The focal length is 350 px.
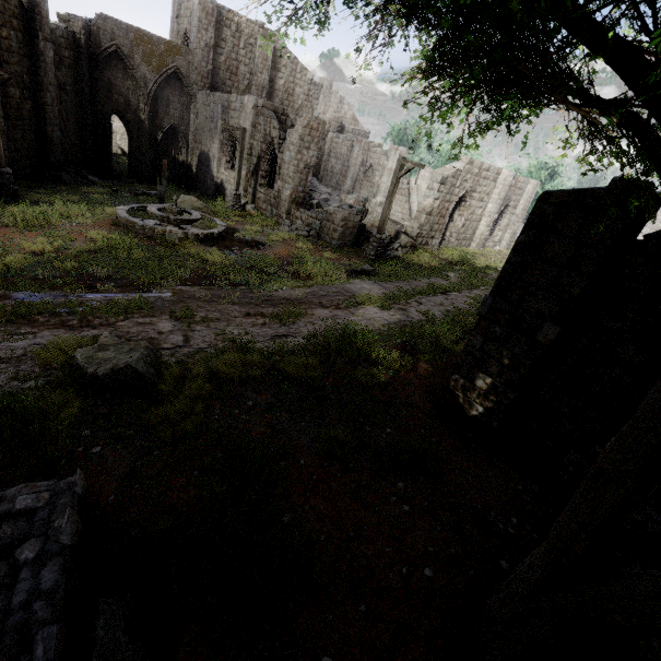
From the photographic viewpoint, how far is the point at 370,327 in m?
10.2

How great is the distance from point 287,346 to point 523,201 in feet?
92.4

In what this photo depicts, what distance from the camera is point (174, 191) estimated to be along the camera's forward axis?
22993 millimetres

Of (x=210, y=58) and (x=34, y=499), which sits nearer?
(x=34, y=499)

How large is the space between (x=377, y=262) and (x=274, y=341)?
943cm

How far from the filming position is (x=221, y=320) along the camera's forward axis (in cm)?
885

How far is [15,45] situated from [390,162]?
25222 mm

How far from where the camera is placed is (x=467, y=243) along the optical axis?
26.4 m

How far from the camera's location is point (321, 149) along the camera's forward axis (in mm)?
37211

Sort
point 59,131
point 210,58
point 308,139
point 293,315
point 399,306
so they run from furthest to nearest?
point 210,58 → point 59,131 → point 308,139 → point 399,306 → point 293,315

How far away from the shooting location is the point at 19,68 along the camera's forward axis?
56.3ft

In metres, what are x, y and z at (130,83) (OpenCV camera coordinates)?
(-14.22, -17.65, 24.70)

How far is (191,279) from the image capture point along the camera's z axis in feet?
35.3

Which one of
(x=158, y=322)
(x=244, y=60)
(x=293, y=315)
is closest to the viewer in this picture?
(x=158, y=322)

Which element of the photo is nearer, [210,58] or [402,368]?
[402,368]

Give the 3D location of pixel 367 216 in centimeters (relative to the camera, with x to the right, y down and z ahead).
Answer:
(254, -767, 2333)

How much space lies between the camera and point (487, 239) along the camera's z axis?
28.1 meters

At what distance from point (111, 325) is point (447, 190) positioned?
20379 mm

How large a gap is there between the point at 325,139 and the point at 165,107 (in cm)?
1614

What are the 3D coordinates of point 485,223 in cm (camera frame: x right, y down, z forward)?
(1165, -804, 2592)

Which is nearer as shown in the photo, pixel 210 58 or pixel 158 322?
pixel 158 322

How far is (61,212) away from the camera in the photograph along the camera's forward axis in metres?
14.2

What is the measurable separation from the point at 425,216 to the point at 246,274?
1410 cm
